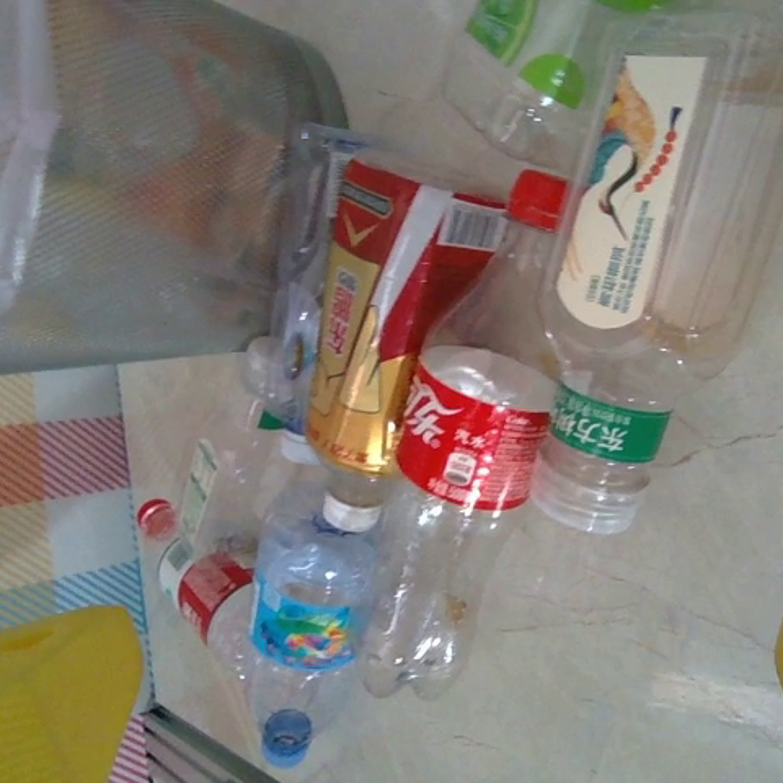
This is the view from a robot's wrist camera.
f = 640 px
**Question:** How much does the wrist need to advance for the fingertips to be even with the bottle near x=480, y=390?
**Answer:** 146 millimeters

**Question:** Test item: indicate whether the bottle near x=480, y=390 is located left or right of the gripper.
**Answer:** Right

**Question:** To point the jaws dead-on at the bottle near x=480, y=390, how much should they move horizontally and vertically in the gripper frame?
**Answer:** Right 11 millimeters, then down 31 millimeters

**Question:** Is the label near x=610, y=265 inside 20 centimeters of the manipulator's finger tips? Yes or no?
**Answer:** Yes

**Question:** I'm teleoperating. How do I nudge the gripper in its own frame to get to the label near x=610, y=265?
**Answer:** Right 47 millimeters, then up 23 millimeters, then forward 121 millimeters

